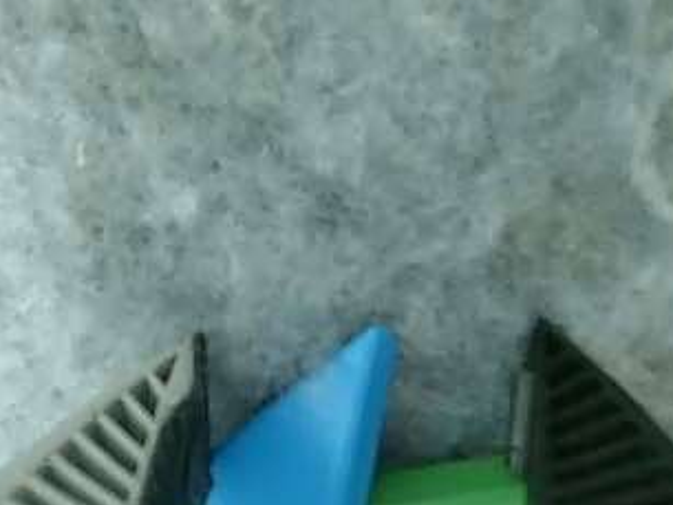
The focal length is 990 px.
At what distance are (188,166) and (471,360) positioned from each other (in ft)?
0.130

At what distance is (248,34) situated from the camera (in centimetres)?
10.4

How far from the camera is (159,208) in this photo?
0.110 metres

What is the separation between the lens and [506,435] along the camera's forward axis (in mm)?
120

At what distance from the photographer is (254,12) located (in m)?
0.104

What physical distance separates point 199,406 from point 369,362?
1.9 centimetres

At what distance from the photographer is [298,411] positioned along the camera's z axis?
4.48 inches

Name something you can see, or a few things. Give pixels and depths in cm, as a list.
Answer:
- blue triangle (296, 497): 11.5 cm

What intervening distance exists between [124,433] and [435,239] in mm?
40

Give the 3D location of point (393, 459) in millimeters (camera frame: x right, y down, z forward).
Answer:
(7, 25, 121)

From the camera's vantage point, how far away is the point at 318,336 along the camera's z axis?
0.377 feet

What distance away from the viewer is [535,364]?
0.111 m

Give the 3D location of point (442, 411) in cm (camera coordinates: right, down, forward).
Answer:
(1.3, 1.9, 11.9)

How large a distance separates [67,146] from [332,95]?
0.029 metres

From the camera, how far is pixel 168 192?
10.9 centimetres
